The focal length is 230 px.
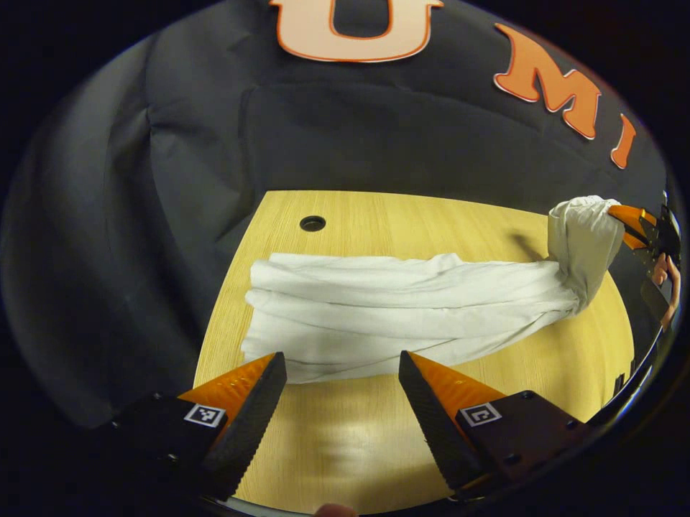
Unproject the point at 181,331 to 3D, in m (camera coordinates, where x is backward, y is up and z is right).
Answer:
(-0.469, -0.217, -0.434)

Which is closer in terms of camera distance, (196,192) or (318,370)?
(318,370)

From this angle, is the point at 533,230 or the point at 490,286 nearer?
the point at 490,286

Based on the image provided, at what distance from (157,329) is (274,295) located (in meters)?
0.375

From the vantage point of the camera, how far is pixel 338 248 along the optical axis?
17.03 inches

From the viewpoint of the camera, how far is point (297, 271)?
0.351 m

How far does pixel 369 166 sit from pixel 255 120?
280 mm

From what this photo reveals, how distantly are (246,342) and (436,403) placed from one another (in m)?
0.279

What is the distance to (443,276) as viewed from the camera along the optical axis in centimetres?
36.8

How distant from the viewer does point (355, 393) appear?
9.64 inches

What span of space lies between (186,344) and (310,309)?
465 mm

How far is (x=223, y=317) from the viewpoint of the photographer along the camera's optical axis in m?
0.316

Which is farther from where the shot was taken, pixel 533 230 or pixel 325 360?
pixel 533 230

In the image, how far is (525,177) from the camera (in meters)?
0.455

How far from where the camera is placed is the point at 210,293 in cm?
52.8

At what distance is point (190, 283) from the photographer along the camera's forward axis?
1.574 ft

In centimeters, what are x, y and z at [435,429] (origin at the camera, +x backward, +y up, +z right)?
(-6.7, -8.4, 4.0)
